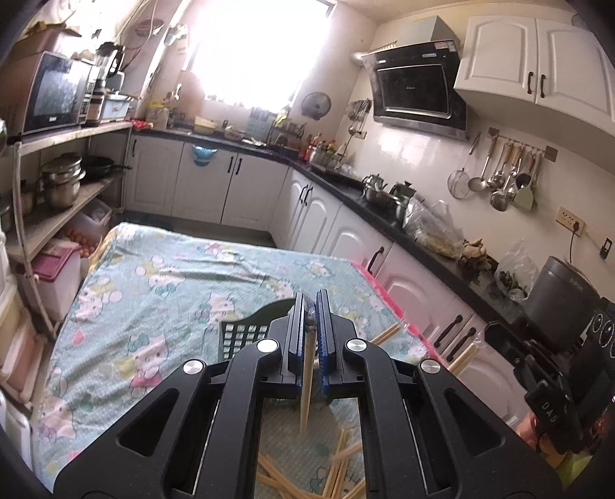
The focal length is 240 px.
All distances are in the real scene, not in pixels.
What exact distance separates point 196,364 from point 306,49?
2.703 m

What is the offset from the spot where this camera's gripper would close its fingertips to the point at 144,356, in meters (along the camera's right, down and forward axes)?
(-0.245, 0.134, 0.136)

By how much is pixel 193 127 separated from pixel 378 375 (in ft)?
7.126

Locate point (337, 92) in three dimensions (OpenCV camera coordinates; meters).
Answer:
(0.319, -1.577, 2.081)

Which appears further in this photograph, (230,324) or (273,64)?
(273,64)

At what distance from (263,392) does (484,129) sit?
1488 mm

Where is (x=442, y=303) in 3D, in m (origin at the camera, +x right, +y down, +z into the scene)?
(0.401, 0.174, 0.601)

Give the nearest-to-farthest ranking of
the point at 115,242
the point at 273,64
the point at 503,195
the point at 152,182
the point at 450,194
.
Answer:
the point at 115,242
the point at 503,195
the point at 450,194
the point at 152,182
the point at 273,64

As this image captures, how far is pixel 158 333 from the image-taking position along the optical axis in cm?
31.7

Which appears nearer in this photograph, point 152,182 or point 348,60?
point 152,182

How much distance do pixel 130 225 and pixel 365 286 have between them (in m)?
0.714

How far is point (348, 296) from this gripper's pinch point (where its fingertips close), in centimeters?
52.8

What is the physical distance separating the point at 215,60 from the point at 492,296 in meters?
2.605

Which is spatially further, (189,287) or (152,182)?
(152,182)

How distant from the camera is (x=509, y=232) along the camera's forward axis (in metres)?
0.824

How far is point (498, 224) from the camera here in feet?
2.887

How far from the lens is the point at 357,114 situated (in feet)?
6.563

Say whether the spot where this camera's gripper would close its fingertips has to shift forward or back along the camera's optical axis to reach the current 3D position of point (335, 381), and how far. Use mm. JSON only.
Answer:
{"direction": "back", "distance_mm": 63}

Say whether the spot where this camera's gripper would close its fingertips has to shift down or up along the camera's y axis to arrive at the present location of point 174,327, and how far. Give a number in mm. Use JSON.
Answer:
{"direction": "down", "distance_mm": 107}

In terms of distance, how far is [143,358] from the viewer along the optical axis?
0.261m

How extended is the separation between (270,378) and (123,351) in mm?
343

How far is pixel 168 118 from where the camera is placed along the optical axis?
5.004ft

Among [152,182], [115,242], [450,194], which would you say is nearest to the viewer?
[115,242]

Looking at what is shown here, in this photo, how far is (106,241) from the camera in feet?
1.387

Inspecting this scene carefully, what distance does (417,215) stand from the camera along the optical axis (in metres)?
0.742

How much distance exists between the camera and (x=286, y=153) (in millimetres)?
1995

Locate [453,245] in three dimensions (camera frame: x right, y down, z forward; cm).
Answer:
(52.0, 0.3, 72.5)
